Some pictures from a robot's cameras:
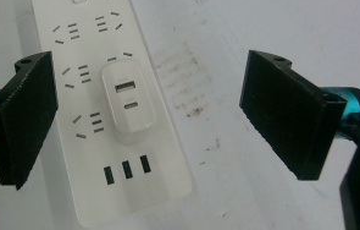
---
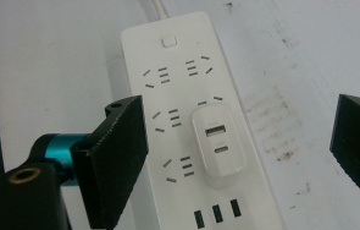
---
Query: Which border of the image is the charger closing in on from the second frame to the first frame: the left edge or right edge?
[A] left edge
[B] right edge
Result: A
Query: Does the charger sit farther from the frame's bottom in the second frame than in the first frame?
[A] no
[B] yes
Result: A
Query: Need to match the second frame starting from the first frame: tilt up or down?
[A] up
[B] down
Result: A
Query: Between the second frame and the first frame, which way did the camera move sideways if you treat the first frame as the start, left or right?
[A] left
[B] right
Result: A
